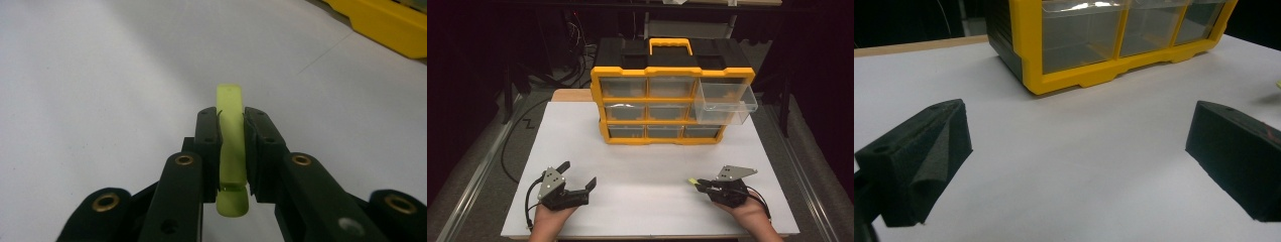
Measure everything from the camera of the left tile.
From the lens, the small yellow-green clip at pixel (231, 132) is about 97 mm away.
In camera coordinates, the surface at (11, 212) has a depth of 124 mm.
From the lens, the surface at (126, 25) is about 207 mm away.
